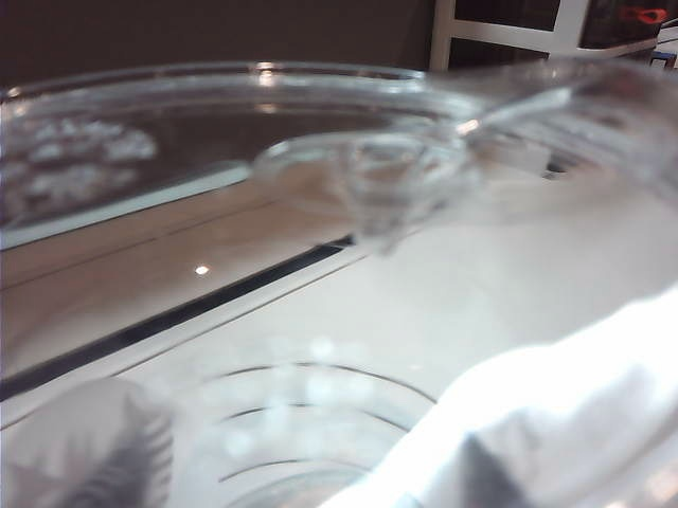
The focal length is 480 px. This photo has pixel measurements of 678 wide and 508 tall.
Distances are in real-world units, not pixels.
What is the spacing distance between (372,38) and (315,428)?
1.107 feet

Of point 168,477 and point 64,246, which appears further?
point 64,246

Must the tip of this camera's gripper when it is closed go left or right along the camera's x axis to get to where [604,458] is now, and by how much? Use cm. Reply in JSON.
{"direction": "right", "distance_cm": 10.5}

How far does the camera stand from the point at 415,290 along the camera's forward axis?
0.907ft

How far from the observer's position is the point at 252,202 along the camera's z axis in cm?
36.8

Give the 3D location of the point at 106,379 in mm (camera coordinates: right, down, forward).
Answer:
(-106, 55, 213)

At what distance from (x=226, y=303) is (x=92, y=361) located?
6.9 centimetres

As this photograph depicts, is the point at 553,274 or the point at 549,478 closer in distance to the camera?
the point at 549,478

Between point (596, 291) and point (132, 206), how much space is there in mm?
317

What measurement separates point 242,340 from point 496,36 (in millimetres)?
334

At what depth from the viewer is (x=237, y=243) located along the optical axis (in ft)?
1.03

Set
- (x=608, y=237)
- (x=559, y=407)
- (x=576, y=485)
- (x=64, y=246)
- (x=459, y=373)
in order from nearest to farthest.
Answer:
(x=576, y=485) < (x=559, y=407) < (x=459, y=373) < (x=64, y=246) < (x=608, y=237)

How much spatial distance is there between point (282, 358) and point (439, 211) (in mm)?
186

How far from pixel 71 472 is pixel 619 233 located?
0.35 metres

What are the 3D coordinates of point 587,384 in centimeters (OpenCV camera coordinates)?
(10.3, 5.6, 20.9)

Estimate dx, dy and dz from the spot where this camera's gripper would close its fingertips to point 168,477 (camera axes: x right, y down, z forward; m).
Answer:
(-0.055, 0.042, 0.079)

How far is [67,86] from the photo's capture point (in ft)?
0.92

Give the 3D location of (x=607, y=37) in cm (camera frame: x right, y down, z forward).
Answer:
(19.6, -16.5, 36.5)

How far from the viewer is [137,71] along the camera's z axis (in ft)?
0.99

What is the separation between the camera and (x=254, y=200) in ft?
1.22

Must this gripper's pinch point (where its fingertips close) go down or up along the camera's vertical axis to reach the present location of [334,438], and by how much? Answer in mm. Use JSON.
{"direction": "down", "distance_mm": 34}

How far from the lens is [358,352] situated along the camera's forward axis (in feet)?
0.76

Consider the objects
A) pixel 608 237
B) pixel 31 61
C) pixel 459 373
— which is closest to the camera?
pixel 459 373

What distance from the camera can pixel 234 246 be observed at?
1.026 feet

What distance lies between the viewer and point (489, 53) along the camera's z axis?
41.7 cm

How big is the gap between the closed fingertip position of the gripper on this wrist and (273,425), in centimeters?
10.6
